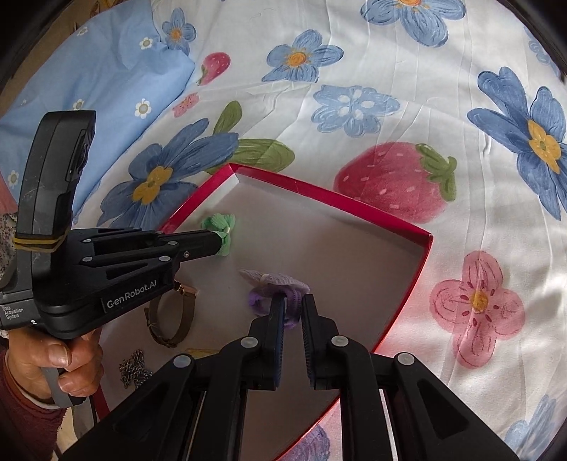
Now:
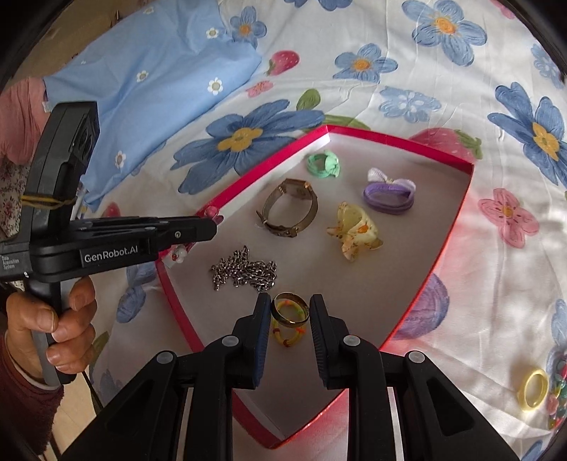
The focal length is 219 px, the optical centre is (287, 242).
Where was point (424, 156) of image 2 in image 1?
[354, 215]
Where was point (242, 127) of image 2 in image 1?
[158, 164]
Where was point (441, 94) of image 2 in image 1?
[401, 86]
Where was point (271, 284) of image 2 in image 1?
hidden
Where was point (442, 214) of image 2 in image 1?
[358, 330]
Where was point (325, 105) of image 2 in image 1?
[245, 123]
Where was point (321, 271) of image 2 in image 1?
hidden
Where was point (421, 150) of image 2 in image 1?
[350, 206]
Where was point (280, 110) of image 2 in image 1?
[196, 136]
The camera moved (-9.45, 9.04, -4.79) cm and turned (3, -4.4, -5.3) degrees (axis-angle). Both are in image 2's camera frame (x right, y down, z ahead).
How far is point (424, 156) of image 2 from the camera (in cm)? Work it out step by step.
Match in image 1: (354, 215)
Lens distortion: too large to triangulate
Depth ≈ 20.1 cm
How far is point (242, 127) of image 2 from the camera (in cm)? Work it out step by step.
Match in image 1: (158, 164)
Lens distortion: too large to triangulate
Depth ≈ 37.6 cm
